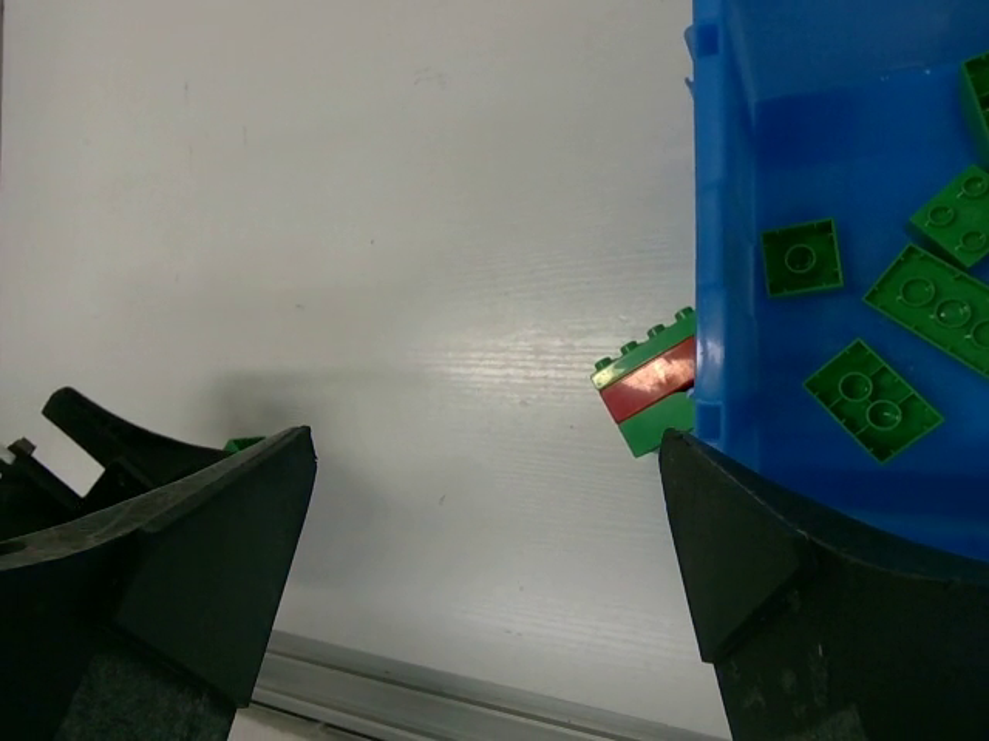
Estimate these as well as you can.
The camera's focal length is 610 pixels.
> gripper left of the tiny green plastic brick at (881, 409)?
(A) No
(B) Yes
B
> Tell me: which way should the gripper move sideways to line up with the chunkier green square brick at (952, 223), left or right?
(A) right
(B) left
A
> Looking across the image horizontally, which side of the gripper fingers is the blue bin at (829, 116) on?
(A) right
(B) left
A
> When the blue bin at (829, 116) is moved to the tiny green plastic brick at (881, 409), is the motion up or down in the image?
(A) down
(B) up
A
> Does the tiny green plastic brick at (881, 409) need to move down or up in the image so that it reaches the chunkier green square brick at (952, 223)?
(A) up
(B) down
A
